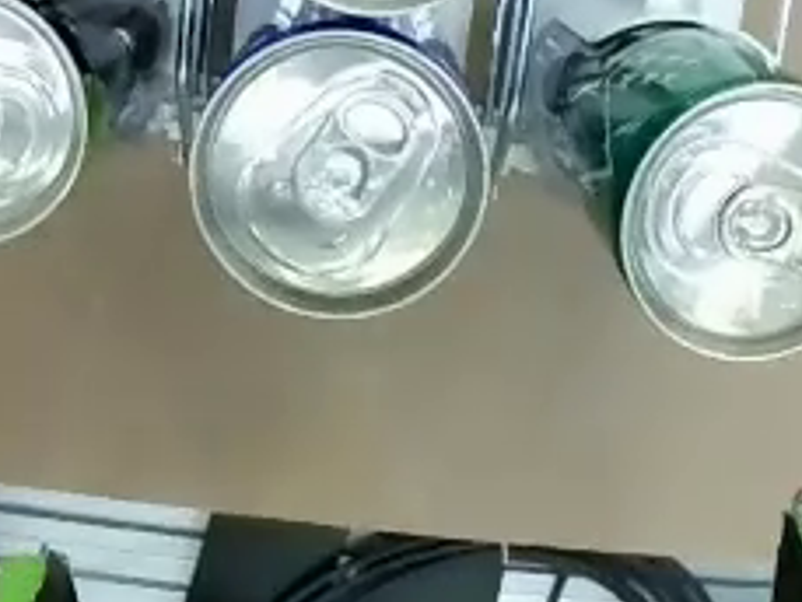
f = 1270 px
> In standard pixel coordinates, does the blue Pocari can at (334, 176) have a smaller x-coordinate than the green can at (754, 211)?
yes
> Would moving the blue Pocari can at (334, 176) rightward in the camera view bring it horizontally closer to the green can at (754, 211)?
yes
